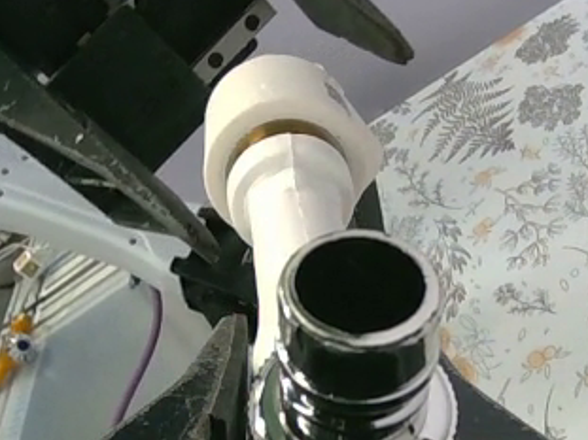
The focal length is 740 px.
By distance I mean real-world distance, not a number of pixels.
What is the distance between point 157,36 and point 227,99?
0.106 metres

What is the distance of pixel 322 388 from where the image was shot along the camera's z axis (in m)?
0.078

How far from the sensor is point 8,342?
0.977m

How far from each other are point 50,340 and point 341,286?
0.947m

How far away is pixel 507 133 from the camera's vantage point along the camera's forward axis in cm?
63.7

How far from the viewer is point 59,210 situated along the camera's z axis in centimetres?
55.0

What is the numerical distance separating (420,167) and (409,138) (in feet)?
0.170

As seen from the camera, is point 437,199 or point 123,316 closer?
point 437,199

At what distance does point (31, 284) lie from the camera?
1.124 meters

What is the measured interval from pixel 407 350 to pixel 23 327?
1.025 m

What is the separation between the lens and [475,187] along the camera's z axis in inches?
24.40

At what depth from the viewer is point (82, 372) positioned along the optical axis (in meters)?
0.859

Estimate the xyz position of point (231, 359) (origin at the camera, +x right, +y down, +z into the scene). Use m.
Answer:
(-0.010, 0.022, 0.118)

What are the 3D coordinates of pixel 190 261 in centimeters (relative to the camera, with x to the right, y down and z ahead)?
(-7.3, 3.0, 52.9)

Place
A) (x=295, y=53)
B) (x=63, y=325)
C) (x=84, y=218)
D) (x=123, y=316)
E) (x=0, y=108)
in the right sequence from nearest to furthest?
(x=0, y=108)
(x=84, y=218)
(x=295, y=53)
(x=123, y=316)
(x=63, y=325)

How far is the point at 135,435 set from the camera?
90mm

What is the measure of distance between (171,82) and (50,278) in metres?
0.880

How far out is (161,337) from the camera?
797mm

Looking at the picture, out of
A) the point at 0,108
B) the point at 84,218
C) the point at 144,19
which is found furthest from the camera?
the point at 84,218

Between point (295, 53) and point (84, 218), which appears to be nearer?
point (84, 218)

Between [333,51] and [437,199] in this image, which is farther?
[333,51]

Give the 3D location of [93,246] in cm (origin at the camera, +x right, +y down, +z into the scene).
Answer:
(-14.8, 2.0, 55.7)

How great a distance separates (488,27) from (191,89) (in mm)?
590
